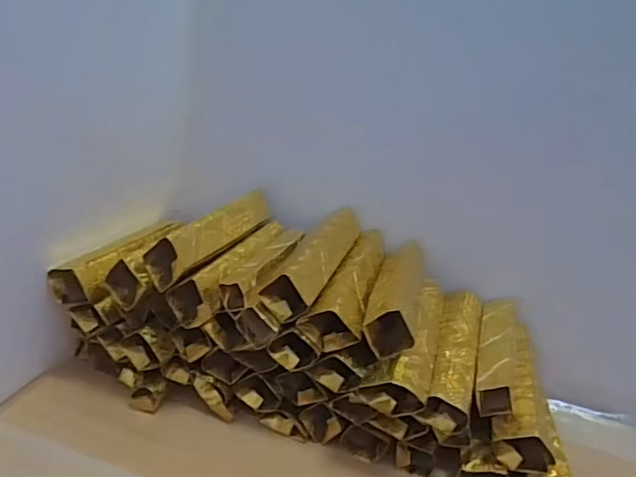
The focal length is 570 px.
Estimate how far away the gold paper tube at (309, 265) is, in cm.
42.2
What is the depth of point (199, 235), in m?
0.418
